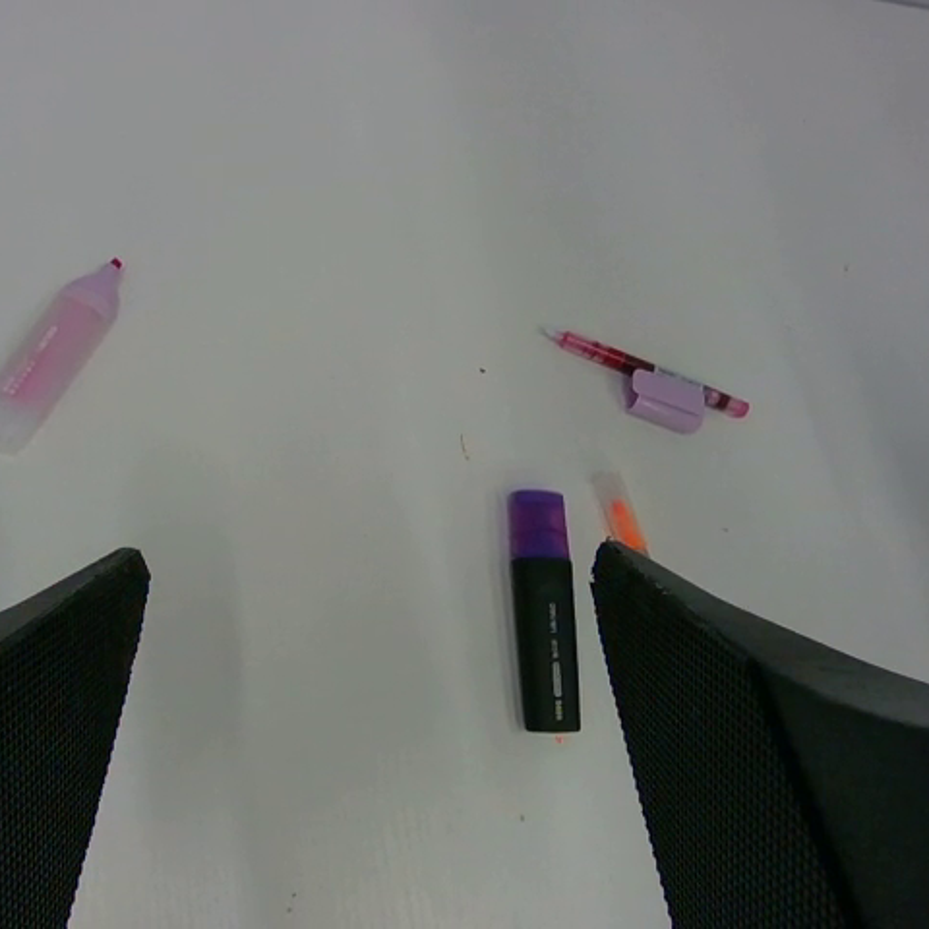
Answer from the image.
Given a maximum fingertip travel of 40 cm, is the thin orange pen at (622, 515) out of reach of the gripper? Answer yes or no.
No.

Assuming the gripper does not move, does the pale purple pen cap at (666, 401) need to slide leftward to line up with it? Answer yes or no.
Yes.

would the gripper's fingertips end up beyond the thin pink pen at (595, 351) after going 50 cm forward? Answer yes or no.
Yes.

